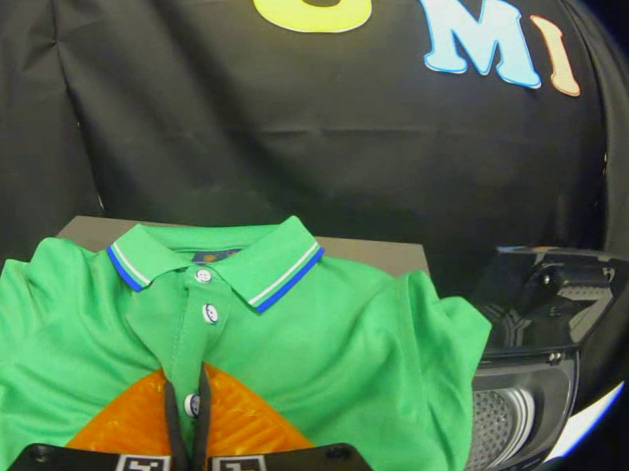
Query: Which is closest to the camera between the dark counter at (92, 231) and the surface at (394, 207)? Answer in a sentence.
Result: That's the dark counter at (92, 231).
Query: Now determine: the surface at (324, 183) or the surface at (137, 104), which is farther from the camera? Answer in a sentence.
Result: That would be the surface at (324, 183).
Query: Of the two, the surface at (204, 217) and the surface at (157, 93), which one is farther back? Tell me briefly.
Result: The surface at (204, 217).
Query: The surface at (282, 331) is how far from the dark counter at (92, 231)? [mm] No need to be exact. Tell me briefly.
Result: 259 millimetres or so.
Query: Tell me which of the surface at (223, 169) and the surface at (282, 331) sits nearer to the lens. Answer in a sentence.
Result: The surface at (282, 331) is in front.
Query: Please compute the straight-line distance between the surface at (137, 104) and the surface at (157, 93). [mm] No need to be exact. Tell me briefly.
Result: Estimated: 58 millimetres.
